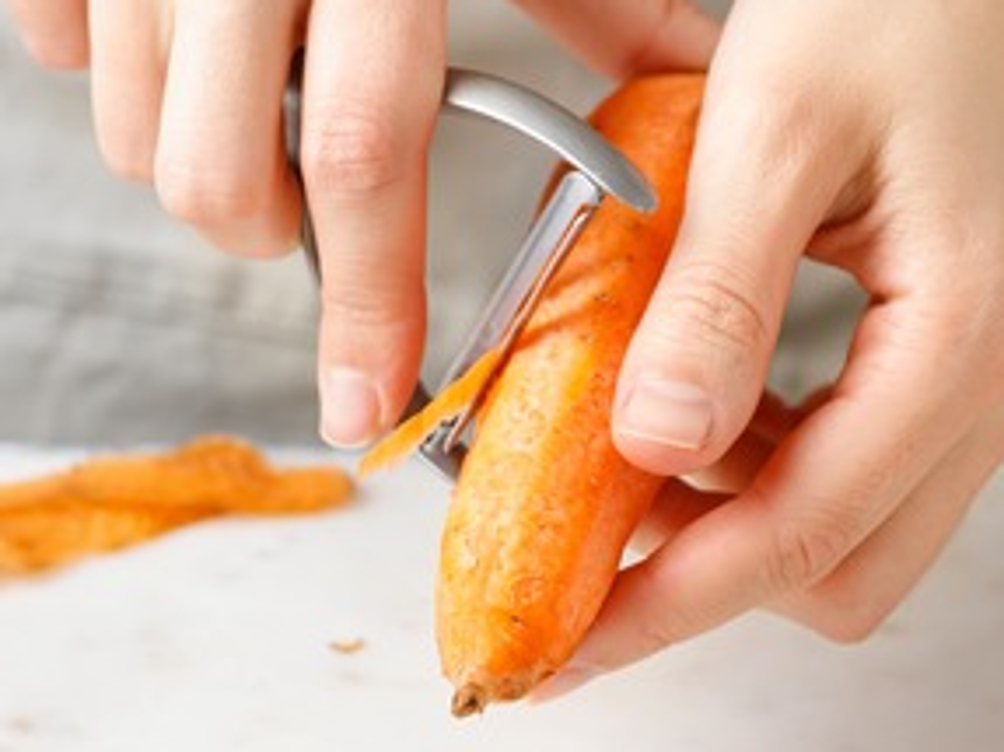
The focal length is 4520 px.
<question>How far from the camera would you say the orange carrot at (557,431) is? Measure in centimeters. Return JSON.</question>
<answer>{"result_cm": 66.6}</answer>
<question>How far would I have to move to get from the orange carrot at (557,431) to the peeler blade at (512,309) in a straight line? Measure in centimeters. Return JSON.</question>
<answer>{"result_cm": 2.0}</answer>
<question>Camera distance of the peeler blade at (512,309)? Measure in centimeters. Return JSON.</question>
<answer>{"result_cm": 67.3}</answer>
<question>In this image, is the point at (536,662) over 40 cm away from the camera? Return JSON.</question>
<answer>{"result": true}</answer>
